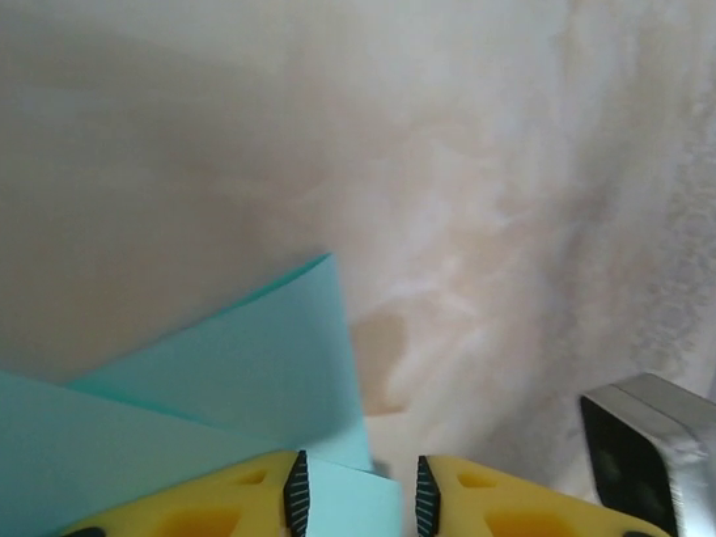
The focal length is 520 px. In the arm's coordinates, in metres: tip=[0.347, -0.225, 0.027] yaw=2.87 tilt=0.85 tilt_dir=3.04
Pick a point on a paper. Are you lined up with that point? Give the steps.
Paper: at (265, 370)
Spot straight below the gripper: (321, 452)
Offset right in the image ≈ -0.012 m
Offset up in the image ≈ 0.022 m
Image right, in the arm's axes = (cos(yaw), sin(yaw)) = (cos(2.87), sin(2.87)) = (-0.963, 0.268)
Image up, in the arm's axes = (-sin(yaw), cos(yaw)) = (-0.268, -0.963)
Move = offset right × image right + offset up × image up = -0.012 × (-0.963, 0.268) + 0.022 × (-0.268, -0.963) = (0.006, -0.024) m
Target = tip + move = (0.347, -0.225) + (0.006, -0.024) = (0.353, -0.249) m
Length of the move = √(0.006² + (-0.024)²) = 0.025 m
Lined up (within 0.02 m)? 0.025 ≥ 0.02, so no
